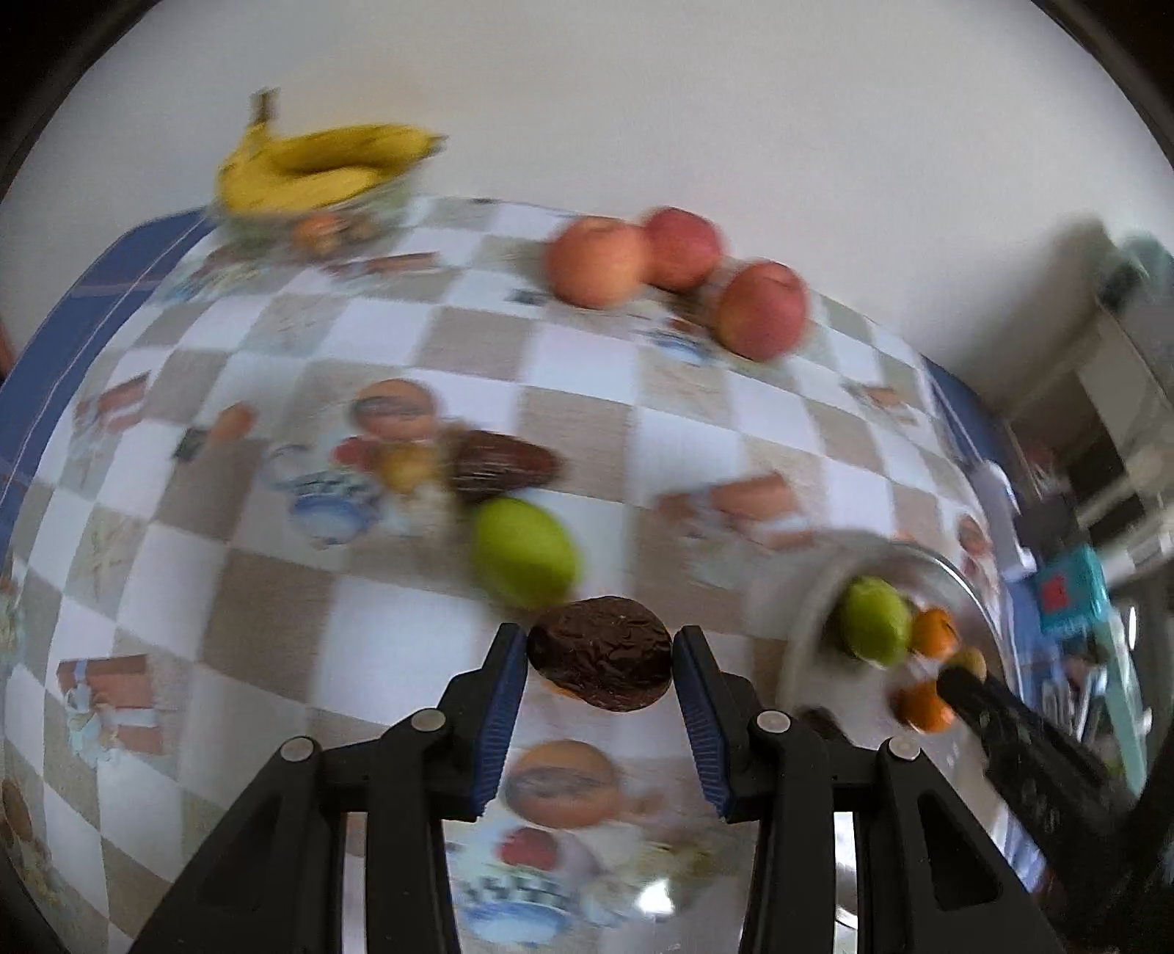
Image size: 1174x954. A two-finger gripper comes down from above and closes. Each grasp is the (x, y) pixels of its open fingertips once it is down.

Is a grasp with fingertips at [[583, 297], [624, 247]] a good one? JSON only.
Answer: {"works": true}

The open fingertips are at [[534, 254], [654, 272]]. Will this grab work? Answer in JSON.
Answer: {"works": true}

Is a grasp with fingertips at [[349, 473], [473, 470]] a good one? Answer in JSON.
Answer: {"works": true}

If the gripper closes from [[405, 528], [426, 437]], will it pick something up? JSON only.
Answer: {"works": true}

